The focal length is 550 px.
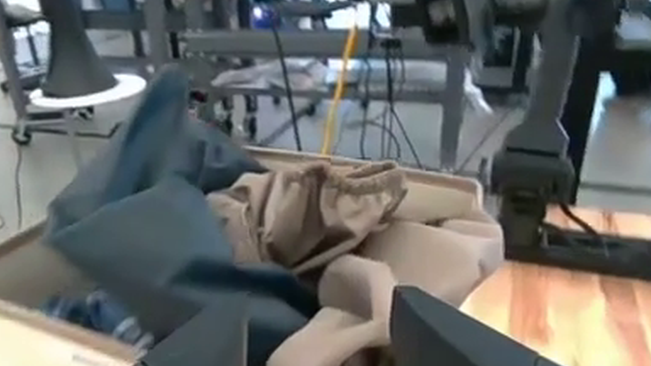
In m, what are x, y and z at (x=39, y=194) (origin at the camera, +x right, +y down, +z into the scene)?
(-1.465, 0.054, 2.675)

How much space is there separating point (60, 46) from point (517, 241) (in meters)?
1.696

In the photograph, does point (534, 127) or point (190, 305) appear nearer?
point (190, 305)

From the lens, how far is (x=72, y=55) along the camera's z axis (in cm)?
185.7

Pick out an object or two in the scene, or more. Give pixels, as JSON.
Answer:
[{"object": "clothes", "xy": [312, 236]}]

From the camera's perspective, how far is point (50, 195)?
265.5cm

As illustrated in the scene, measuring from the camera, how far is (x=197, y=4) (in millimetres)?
2716

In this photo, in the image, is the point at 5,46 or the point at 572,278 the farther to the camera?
the point at 5,46

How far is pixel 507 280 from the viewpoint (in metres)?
0.719

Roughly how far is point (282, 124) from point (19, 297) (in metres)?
2.895

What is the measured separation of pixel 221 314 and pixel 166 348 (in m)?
0.016

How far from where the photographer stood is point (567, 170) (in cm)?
66.3

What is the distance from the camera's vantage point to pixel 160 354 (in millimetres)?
73

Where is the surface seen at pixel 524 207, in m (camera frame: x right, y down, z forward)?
(0.247, 0.033, 0.716)

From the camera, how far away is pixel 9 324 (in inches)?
11.55

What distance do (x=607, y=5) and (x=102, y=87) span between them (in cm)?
178.8

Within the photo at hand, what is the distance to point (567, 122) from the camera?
1.110 meters
